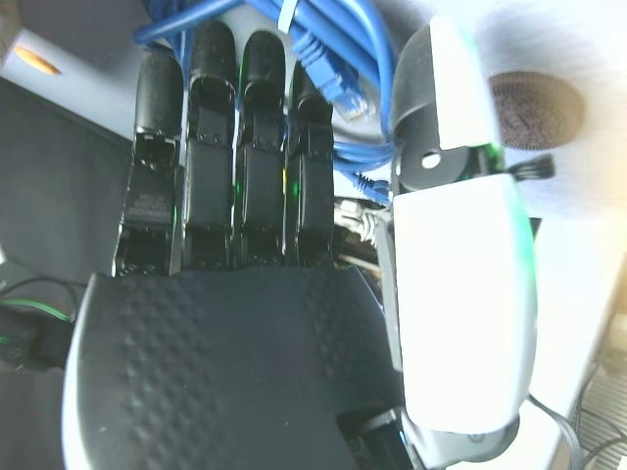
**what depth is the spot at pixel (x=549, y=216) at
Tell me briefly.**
It's about 204 millimetres away.

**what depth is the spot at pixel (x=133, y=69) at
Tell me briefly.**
It's about 241 millimetres away.

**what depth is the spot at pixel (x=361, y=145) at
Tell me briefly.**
It's about 183 millimetres away.

